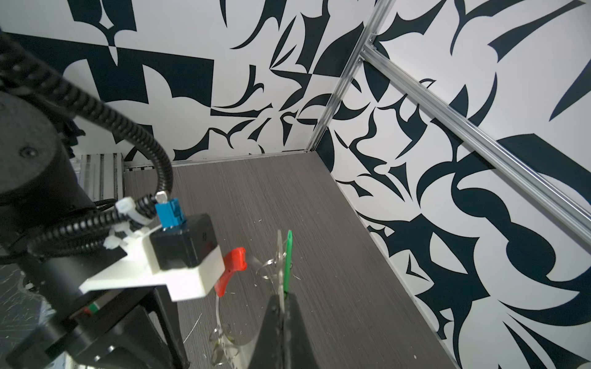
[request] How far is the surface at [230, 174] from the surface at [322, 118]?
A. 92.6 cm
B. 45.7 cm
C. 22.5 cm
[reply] B.
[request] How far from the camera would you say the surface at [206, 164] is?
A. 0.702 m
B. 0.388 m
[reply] A.
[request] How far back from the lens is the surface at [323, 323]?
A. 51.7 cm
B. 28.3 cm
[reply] A.
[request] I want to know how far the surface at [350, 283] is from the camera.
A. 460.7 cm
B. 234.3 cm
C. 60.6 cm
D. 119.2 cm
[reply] C.
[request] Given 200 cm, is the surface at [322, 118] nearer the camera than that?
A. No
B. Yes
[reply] B.
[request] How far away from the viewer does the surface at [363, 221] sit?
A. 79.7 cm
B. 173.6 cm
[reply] A.
